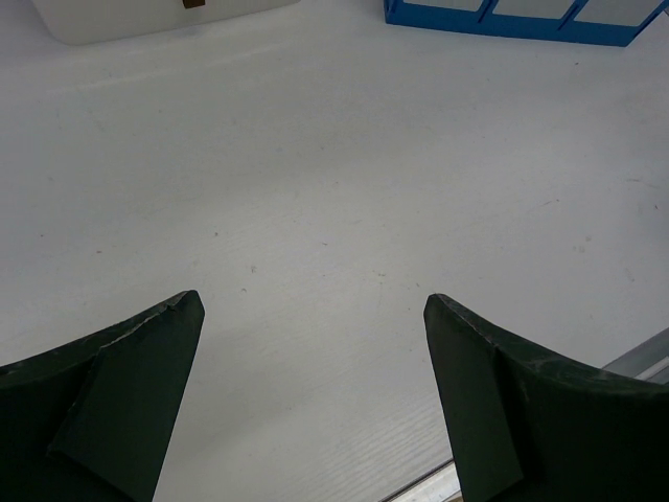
Query: What is the distance between the camera and the surface at 157,144?
A) 0.172 m
B) 0.375 m
Result: B
Query: How far apart, point to point, are the surface at 45,147 and the surface at 236,316?
A) 0.493 m
B) 0.228 m
Result: B
Query: I want the one farther from the camera, the surface at 18,40 or the surface at 236,316.
A) the surface at 236,316
B) the surface at 18,40
Result: B
